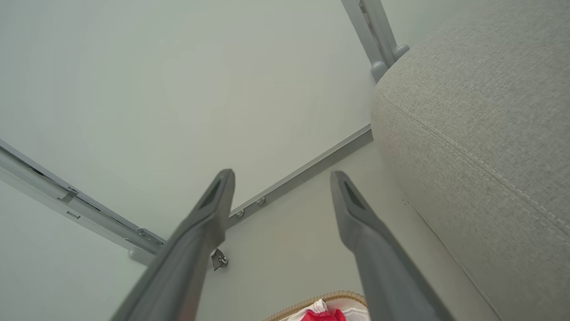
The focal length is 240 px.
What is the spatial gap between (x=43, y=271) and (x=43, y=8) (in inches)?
23.63

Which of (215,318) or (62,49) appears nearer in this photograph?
(62,49)

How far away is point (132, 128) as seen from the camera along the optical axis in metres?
0.644

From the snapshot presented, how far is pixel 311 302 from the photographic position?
1.291 ft

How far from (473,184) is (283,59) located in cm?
50.5

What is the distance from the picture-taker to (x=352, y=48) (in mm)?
605

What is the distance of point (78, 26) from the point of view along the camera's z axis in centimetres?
47.4

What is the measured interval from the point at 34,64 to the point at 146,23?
0.278 m

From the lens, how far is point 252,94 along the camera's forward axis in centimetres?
64.3

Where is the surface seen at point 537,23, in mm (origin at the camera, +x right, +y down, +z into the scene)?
(252, -136, 232)

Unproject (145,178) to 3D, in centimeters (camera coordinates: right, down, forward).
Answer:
(-43.7, 5.6, 73.7)

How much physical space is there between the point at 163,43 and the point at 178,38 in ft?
0.127

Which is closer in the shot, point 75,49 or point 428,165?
point 428,165

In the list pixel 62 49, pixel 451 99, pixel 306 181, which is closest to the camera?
pixel 451 99

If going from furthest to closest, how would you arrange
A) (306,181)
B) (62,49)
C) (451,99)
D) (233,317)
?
(306,181), (233,317), (62,49), (451,99)

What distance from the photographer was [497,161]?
0.666 ft

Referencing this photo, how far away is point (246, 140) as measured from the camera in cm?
71.2

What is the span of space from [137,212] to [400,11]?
0.974 meters

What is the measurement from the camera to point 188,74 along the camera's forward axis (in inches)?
23.36

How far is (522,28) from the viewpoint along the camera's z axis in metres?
0.243

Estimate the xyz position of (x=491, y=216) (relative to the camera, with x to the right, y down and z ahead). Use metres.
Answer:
(0.172, 0.047, 0.204)

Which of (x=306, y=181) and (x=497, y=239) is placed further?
(x=306, y=181)

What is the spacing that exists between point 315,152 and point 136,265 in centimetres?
66.6
